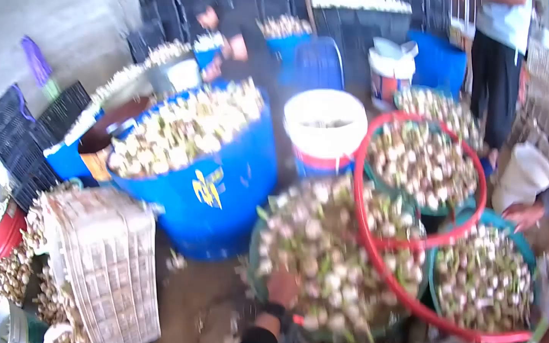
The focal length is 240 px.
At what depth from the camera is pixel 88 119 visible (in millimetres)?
1166

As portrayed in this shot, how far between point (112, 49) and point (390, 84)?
2.896m

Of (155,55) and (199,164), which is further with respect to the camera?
(155,55)

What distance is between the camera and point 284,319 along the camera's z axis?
390 millimetres

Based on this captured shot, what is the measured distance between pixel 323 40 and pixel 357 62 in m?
0.298

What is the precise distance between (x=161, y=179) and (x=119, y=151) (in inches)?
11.47

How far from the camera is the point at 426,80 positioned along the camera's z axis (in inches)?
48.10

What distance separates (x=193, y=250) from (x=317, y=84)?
4.939 ft

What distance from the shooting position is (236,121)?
0.669m

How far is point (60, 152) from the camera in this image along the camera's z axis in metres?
1.053

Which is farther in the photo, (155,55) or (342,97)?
(155,55)

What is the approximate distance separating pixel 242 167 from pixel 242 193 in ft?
0.267

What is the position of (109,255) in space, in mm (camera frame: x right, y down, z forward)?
(-419, 194, 456)

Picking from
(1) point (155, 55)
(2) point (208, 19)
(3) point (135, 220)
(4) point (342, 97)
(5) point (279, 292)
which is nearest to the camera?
(5) point (279, 292)

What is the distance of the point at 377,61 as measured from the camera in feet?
4.138

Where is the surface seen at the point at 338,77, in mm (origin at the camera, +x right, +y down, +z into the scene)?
(501, -755, 1717)

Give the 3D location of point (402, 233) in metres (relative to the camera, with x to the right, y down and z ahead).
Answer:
(0.388, 0.174, 0.615)

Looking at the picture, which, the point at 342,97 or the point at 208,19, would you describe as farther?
the point at 208,19

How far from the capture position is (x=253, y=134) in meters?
0.652

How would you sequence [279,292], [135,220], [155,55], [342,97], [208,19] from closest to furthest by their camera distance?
[279,292]
[135,220]
[342,97]
[208,19]
[155,55]

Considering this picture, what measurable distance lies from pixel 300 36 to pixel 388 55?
0.627 metres

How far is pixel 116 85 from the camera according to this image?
189.6 cm

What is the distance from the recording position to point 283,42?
1577mm
